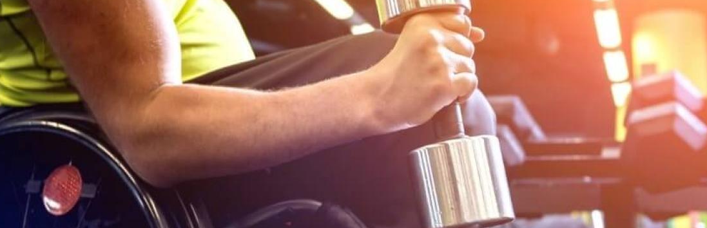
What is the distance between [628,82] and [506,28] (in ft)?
3.75

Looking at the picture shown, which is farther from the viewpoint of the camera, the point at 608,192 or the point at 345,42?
the point at 608,192

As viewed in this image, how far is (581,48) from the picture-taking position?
8.66m

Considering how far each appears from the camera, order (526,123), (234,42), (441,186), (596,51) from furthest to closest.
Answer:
1. (596,51)
2. (526,123)
3. (234,42)
4. (441,186)

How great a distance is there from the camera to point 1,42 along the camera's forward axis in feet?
3.32

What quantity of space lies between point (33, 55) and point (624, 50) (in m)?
6.74

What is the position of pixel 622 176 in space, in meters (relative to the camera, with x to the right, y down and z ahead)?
(0.67, 0.16, 2.13)

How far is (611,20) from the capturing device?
5775 millimetres

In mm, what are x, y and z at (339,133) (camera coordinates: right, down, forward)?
(-13, 18, 751)

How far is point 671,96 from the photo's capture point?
6.53ft

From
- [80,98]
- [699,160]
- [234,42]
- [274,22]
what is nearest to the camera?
[80,98]

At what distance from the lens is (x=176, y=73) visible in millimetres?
811

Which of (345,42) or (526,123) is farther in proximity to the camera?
(526,123)

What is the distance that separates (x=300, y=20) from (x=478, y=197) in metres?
4.91

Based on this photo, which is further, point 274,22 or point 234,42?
point 274,22

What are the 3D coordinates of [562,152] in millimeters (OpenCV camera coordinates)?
(591, 112, 2409)

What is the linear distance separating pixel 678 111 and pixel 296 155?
137cm

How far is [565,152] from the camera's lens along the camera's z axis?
2.41 m

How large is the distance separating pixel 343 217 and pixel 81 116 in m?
0.34

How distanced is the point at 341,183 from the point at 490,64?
25.3 feet

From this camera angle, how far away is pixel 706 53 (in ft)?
23.4

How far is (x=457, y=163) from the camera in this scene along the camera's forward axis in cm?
71

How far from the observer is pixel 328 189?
2.98 feet
